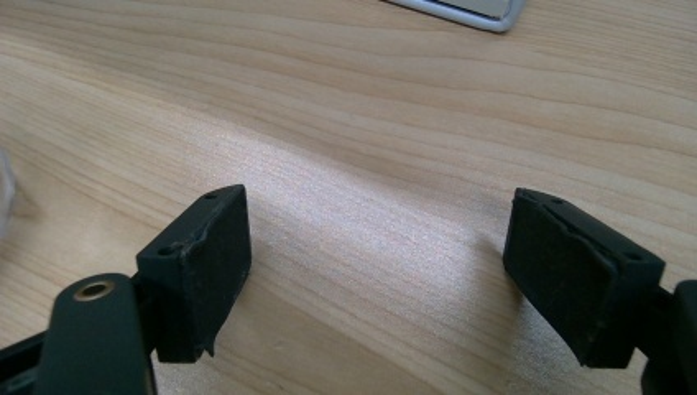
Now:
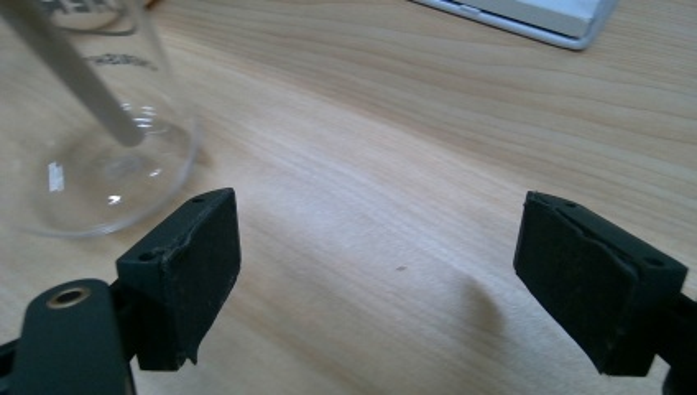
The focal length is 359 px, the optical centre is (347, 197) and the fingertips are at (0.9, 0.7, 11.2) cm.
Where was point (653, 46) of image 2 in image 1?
[581, 24]
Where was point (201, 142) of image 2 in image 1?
[30, 188]
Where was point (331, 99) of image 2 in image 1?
[204, 115]
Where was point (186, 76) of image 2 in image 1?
[19, 94]
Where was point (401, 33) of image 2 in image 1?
[296, 21]
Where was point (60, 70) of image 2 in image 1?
out of view
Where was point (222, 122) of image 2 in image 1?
[62, 157]
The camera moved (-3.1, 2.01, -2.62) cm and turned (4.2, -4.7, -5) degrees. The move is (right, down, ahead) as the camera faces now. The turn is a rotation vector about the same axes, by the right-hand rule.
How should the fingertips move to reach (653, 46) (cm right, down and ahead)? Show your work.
Match in image 1: (581, 24)
Lens distortion: small
Without the rotation = (581, 24) rotated by (-4.2, 4.7, 5) degrees = (631, 69)
Disparity in y = 69 - 46 = 23 px
Pixels from centre = 69 - 197 = -128 px
Depth = (focal length · move down - pixels from centre · move ahead) / disparity = (359 · 2.01 - (-128) · (-2.62)) / 23 = (721.59 - 335.36) / 23 = 386.23 / 23 = 16.8 cm
Right of the camera ≈ 14.5 cm
Down from the camera ≈ -7.1 cm
From the fingertips = (right, down, depth) - fingertips = (14.5, -7.1, 16.8) - (0.9, 0.7, 11.2) = (13.6, -7.8, 5.6) cm
Would the fingertips close on that exact spot? no
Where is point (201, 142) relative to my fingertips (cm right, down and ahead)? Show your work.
Match in image 1: (30, 188)
Lens distortion: small
Without the rotation = (30, 188) rotated by (-4.2, 4.7, 5) degrees = (80, 189)
Disparity in x = 80 - 201 = -121 px
Pixels from centre = 80 - 347 = -267 px
Depth = (focal length · move right - pixels from centre · move ahead) / disparity = (359 · (-3.1) - (-267) · (-2.62)) / (-121) = (-1112.9 - 699.54) / (-121) = -1812.44 / (-121) = 15.0 cm
Right of the camera = (x - centre x) · depth / focal length = (201 - 347) · 15.0 / 359 = -6.1 cm
Down from the camera = (y - centre y) · depth / focal length = (142 - 197) · 15.0 / 359 = -2.3 cm
From the fingertips = (right, down, depth) - fingertips = (-6.1, -2.3, 15.0) - (0.9, 0.7, 11.2) = (-7.0, -3.0, 3.8) cm
Would the fingertips close on that exact spot? no
